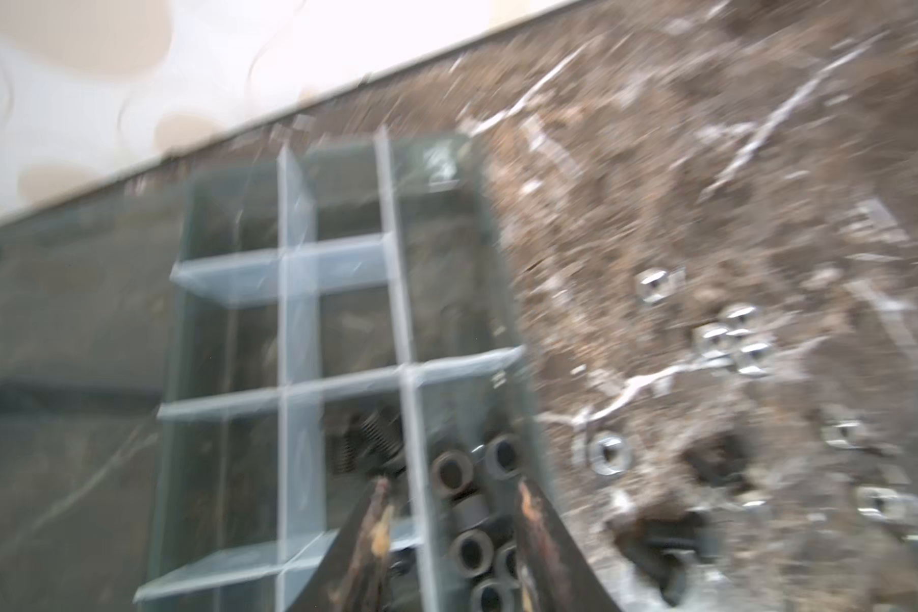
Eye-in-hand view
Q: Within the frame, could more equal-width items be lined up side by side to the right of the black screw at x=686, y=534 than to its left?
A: No.
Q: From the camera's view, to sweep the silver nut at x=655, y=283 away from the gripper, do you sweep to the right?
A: Yes.
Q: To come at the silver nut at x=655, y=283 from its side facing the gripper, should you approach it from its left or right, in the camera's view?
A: Left.
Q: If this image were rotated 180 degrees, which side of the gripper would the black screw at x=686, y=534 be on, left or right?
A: Left.
